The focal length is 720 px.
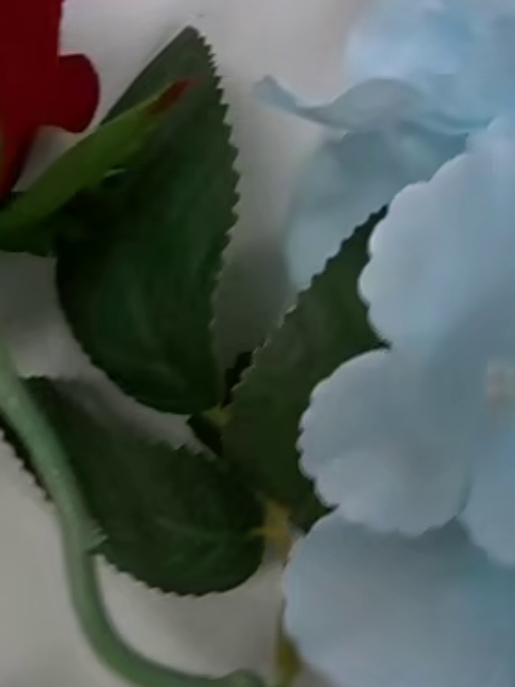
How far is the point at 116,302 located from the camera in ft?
0.384

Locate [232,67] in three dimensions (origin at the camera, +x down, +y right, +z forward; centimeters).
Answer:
(-5.3, -0.5, 14.6)

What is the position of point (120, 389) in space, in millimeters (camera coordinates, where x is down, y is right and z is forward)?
(8, -24, 124)

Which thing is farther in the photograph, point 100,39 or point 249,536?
point 100,39

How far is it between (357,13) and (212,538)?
0.108m

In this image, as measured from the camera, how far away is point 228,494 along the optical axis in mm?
117

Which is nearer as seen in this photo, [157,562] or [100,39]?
[157,562]

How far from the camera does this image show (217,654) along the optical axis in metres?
0.129

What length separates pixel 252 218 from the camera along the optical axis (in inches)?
5.61

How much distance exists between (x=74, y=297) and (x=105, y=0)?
0.061 metres

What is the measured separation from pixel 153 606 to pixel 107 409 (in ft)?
0.123

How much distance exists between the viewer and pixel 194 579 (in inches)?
4.51

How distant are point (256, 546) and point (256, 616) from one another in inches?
0.82

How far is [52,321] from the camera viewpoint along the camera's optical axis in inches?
5.18

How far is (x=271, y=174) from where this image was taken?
14.5 cm

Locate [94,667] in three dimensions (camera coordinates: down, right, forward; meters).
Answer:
(0.059, -0.030, 0.124)

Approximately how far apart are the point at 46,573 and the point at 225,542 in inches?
1.39

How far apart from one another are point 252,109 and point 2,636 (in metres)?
0.110

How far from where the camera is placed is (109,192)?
11.8 centimetres

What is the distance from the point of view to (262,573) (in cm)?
13.2
